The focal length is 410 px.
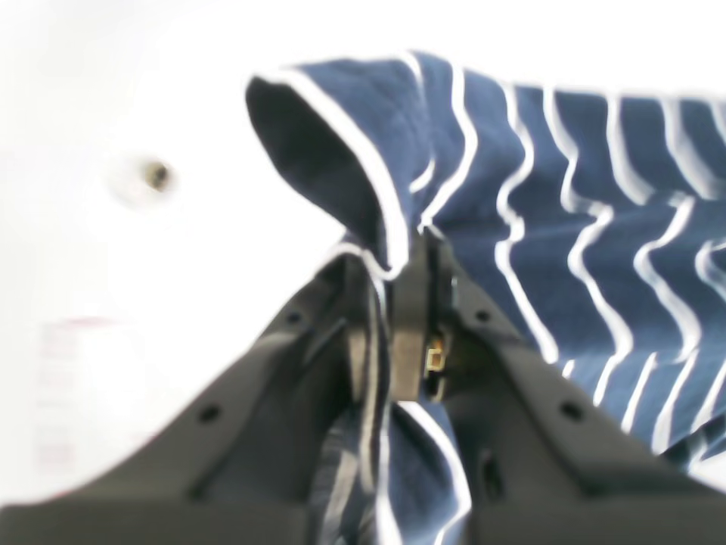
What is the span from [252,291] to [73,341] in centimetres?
18.2

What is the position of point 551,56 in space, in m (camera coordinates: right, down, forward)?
(0.232, -0.265, 0.488)

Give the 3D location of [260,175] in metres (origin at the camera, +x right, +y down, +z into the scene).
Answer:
(-0.117, -0.112, 0.489)

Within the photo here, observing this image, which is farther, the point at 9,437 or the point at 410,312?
the point at 9,437

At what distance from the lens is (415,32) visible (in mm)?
496

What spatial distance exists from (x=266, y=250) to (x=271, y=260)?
0.015 m

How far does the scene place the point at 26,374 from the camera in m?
0.422

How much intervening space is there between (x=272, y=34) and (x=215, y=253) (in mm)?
278

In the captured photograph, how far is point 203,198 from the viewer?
1.586 ft

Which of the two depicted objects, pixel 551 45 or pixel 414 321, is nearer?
pixel 414 321

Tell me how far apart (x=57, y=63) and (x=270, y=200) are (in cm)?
31.4

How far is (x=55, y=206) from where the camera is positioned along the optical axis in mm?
500

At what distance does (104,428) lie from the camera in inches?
15.43

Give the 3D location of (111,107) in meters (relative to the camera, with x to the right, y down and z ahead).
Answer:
(-0.305, -0.202, 0.527)

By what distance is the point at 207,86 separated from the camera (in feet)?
1.688

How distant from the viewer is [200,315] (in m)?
0.427

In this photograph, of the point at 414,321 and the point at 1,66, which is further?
the point at 1,66

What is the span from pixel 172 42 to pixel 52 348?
0.371 meters

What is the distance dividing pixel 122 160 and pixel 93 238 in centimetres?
10.5

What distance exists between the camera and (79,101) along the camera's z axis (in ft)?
1.726

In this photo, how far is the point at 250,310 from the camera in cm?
42.3
